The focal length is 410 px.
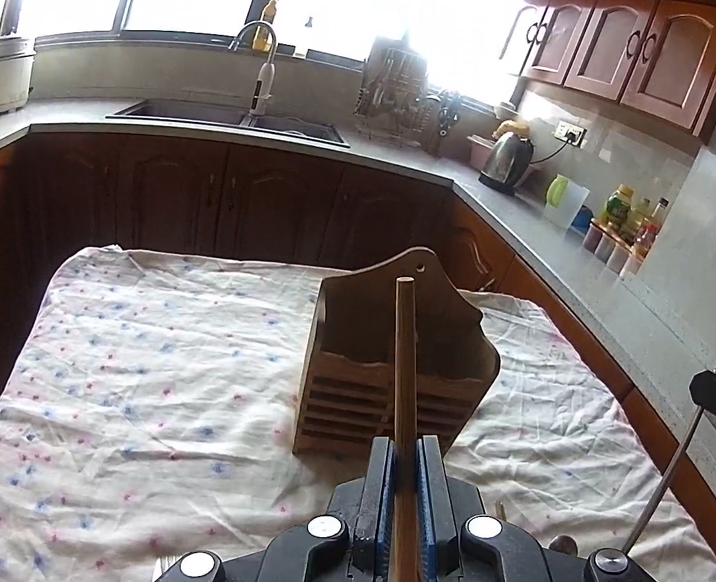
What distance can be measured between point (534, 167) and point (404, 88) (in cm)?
65.9

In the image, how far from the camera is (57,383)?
0.32m

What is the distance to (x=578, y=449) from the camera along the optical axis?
434 millimetres

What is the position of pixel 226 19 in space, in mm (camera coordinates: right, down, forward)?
(-615, -1236, 1509)

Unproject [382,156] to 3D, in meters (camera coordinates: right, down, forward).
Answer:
(0.074, -0.446, 1.318)

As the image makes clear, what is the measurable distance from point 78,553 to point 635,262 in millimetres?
1241

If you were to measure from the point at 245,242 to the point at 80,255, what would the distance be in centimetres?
85.6

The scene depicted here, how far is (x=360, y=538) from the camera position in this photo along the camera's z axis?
0.238 feet

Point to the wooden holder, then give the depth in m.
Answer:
(353, 373), 0.302 m

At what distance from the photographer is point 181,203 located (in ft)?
3.97

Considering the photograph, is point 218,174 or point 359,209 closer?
point 218,174

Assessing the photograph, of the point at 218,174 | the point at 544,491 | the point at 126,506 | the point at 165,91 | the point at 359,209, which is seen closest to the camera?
the point at 126,506

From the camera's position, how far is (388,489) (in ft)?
0.30

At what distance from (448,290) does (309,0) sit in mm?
1793

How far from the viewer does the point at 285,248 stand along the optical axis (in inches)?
54.11

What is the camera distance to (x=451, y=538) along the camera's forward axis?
0.07 meters

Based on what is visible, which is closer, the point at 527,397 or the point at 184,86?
the point at 527,397

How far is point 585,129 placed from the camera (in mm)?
1439
